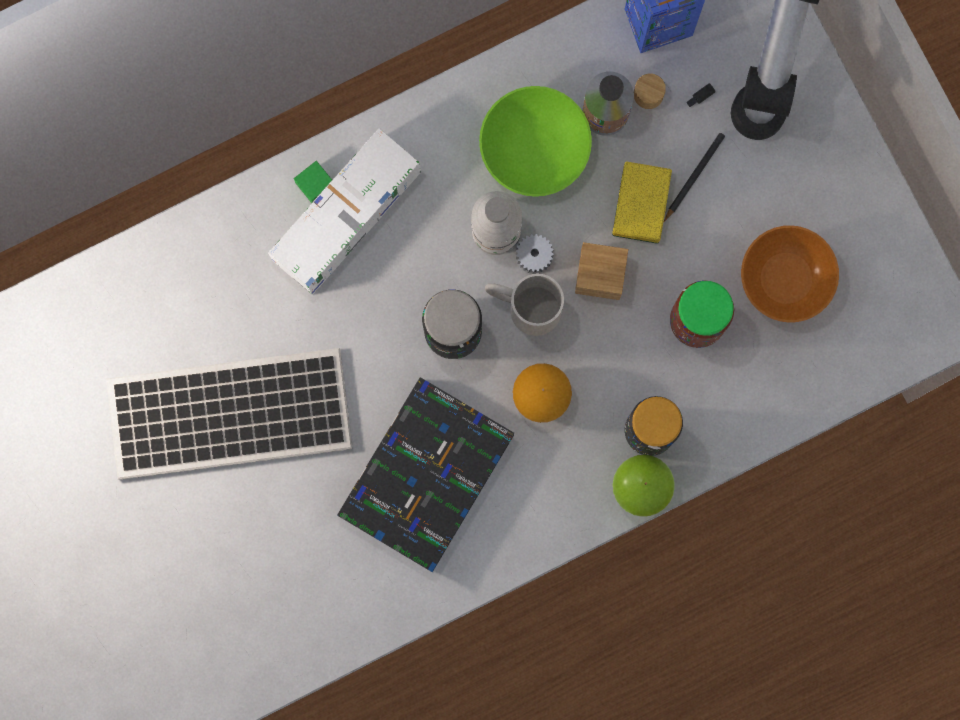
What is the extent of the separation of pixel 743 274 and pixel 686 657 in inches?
41.35

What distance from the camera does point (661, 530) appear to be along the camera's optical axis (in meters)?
4.01

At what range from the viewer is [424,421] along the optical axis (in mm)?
3106

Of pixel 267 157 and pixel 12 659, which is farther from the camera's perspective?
pixel 267 157

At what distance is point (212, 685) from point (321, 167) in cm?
67.3

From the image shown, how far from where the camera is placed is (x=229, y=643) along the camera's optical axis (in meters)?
3.11

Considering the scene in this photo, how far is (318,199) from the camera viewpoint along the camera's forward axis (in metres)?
3.10

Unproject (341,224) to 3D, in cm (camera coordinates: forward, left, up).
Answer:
(310.1, 17.5, 17.1)

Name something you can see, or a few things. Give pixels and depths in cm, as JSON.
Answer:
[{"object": "pencil", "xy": [695, 175], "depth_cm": 316.7}]

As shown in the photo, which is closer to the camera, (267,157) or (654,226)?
(654,226)

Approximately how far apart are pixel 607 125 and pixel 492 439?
16.74 inches

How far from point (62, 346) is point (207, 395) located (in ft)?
0.66

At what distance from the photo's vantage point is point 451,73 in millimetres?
3191

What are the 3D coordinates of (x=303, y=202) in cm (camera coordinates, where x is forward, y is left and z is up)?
(317.2, 22.8, 20.4)

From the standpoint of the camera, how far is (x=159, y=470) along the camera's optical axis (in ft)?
10.23

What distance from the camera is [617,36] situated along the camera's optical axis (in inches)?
125.84

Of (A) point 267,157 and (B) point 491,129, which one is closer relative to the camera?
(B) point 491,129

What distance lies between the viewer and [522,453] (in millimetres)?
3134
